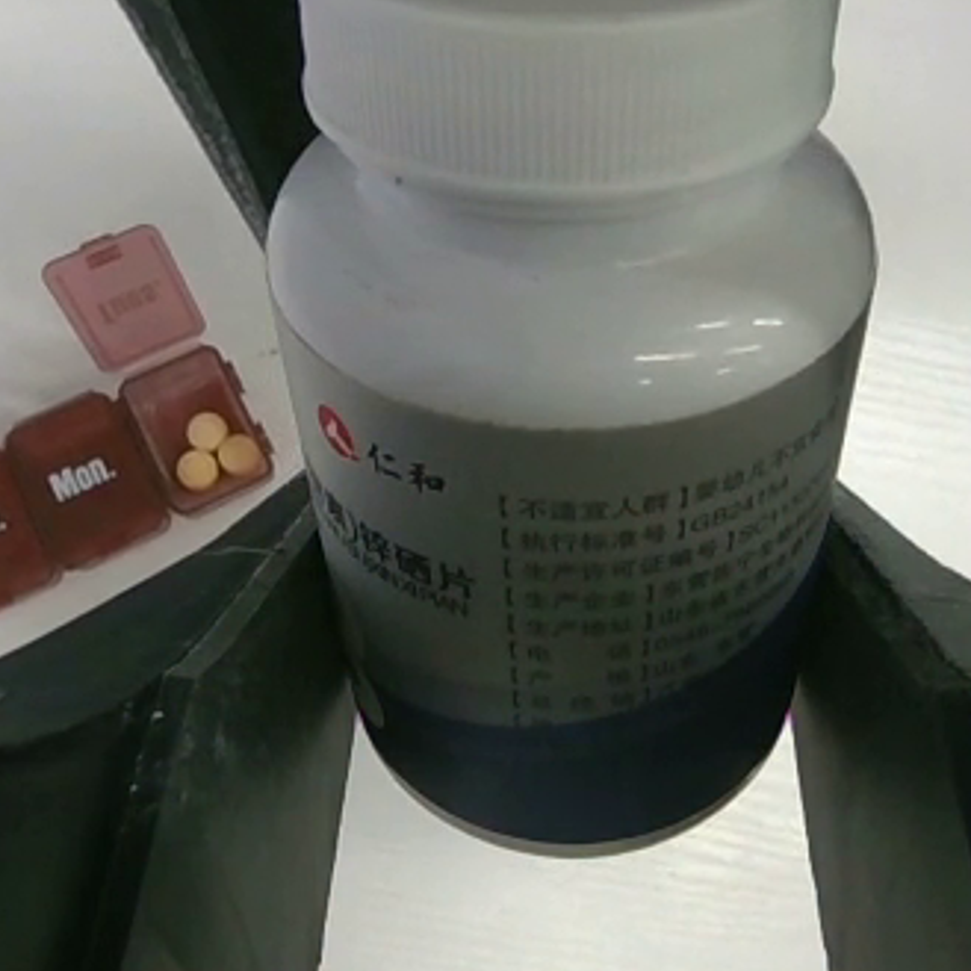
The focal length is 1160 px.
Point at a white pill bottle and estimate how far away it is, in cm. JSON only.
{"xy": [571, 252], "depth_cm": 7.6}
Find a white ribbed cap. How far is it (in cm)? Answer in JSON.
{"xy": [538, 19], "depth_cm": 6.7}
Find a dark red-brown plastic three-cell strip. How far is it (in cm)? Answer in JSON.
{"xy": [87, 476], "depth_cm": 28.1}
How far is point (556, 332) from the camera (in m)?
0.077
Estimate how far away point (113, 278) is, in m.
0.270
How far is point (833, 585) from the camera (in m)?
0.111
